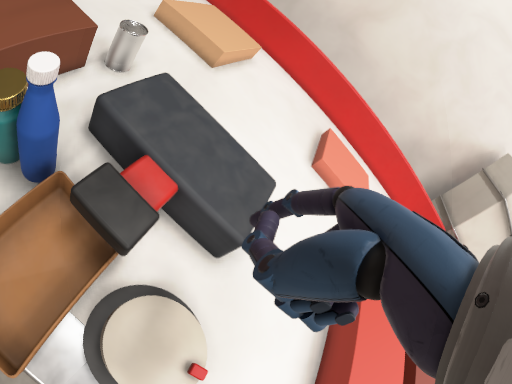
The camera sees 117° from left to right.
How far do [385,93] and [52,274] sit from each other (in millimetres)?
1871

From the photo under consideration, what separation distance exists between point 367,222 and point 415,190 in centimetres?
145.7

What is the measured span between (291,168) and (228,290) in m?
0.418

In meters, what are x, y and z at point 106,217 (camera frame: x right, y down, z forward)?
(-0.147, 0.025, 0.214)

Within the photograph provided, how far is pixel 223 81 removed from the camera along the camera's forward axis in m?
0.699

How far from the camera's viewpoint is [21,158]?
20.8 centimetres

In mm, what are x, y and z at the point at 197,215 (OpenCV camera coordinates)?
(-84, 34, 350)

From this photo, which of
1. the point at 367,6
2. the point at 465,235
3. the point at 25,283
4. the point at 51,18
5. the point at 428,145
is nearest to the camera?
the point at 25,283

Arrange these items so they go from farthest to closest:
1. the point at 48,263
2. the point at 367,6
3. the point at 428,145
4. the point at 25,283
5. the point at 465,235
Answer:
1. the point at 428,145
2. the point at 465,235
3. the point at 367,6
4. the point at 48,263
5. the point at 25,283

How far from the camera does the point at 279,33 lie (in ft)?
3.487

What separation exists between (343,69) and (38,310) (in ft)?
6.048

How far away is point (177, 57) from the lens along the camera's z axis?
606mm

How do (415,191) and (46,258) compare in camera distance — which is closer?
(46,258)

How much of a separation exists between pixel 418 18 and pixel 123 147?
180.6cm

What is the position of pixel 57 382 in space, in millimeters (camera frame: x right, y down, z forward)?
(-232, 223, 163)

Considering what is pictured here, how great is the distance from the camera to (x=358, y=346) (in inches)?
15.50

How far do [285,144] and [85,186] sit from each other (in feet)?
2.015

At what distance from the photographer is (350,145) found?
4.115ft

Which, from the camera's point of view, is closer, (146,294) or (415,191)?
(146,294)

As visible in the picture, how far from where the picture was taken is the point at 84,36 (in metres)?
0.311

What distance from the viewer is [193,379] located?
23.1cm

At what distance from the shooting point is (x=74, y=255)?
0.248m

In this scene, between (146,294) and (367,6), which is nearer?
(146,294)
